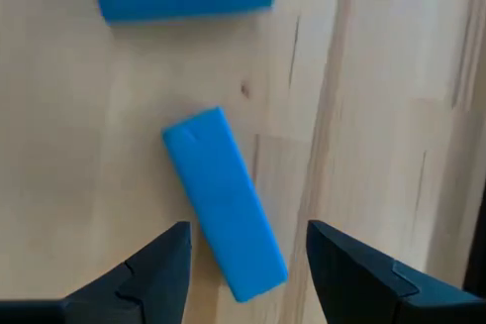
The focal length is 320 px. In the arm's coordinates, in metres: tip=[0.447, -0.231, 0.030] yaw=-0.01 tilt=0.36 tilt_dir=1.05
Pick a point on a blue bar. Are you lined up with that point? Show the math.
Blue bar: pixel (224, 202)
Going straight down, the gripper lands at: (241, 223)
Offset right in the image: about -0.007 m
Offset up in the image: about 0.008 m
Image right, in the arm's axes = (cos(yaw), sin(yaw)) = (cos(-0.01), sin(-0.01)) = (1.000, -0.010)
Image up, in the arm's axes = (-sin(yaw), cos(yaw)) = (0.010, 1.000)
Move = offset right * image right + offset up * image up = -0.007 * (1.000, -0.010) + 0.008 * (0.010, 1.000) = (-0.007, 0.008) m
New position = tip + move = (0.447, -0.231) + (-0.007, 0.008) = (0.440, -0.223) m
Distance to move = sqrt((-0.007)^2 + 0.008^2) = 0.011 m
Lined up (within 0.02 m)? 0.011 < 0.02, so yes
